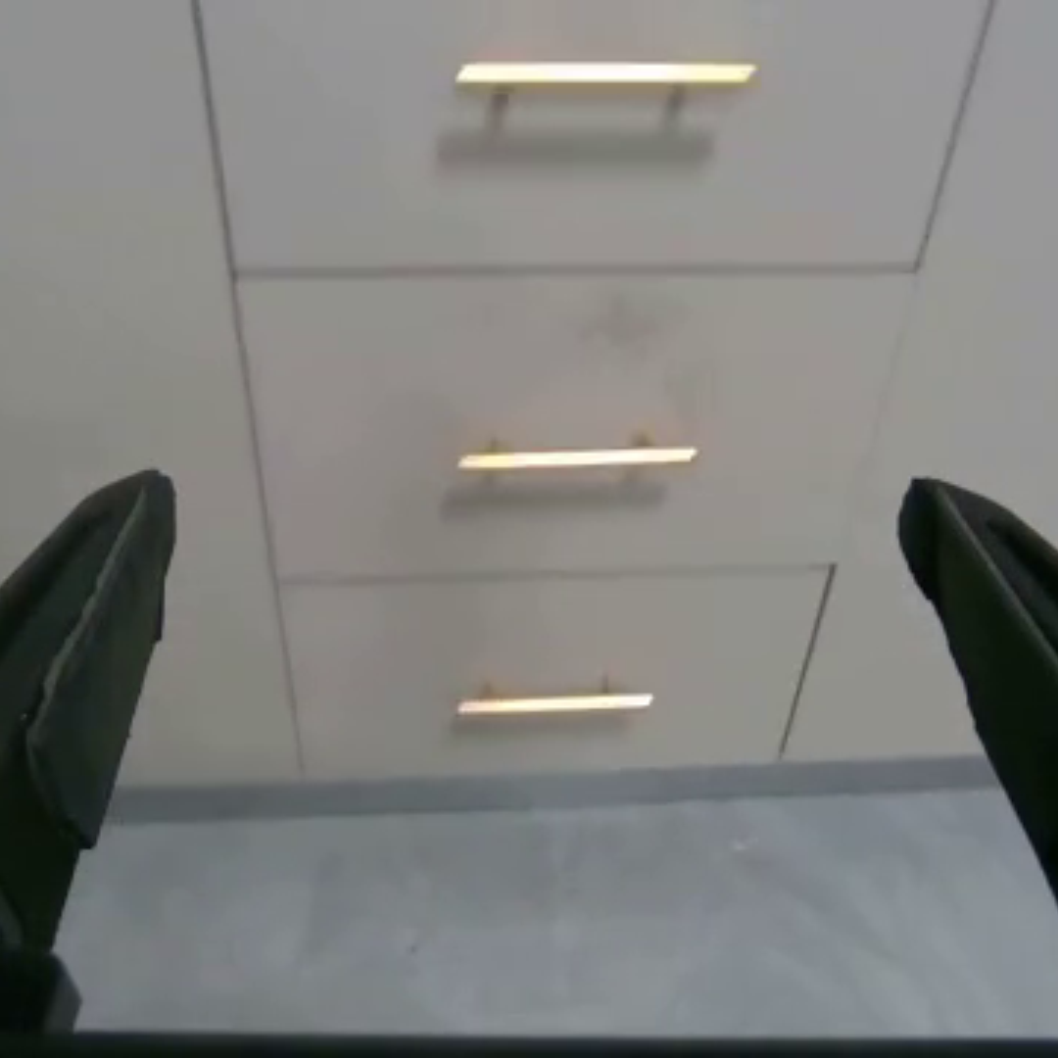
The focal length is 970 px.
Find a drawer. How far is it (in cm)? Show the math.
Pixel: (392, 174)
Edges: (221, 135), (950, 135)
Size in the image = 950 - 221 = 729 px
True size ≈ 41.0 cm
Depth = focal length · true size / size in the image = 970 · 41.0 / 729 = 54.6 cm
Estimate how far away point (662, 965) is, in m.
0.77
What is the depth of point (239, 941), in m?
0.75
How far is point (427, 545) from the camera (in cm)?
68.9
